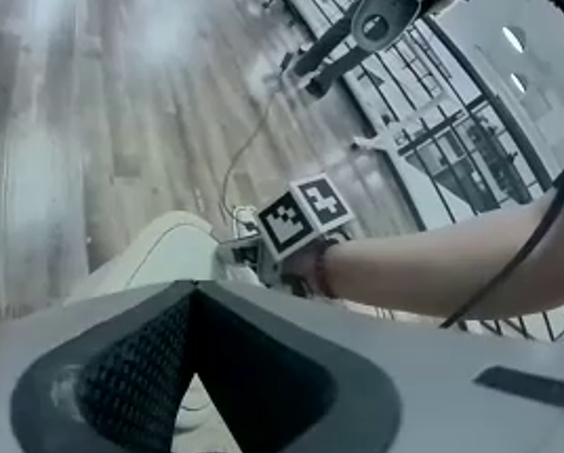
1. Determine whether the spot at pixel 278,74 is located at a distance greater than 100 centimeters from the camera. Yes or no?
yes
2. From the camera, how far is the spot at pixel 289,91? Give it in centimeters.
Approximately 195.8 centimeters.
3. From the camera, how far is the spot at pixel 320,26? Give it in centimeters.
About 287.1 centimeters.
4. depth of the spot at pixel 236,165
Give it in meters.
The depth is 1.269 meters.
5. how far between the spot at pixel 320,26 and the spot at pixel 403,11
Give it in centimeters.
It's about 177.9 centimeters.
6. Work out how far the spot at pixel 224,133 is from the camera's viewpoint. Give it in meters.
It's about 1.283 meters away.
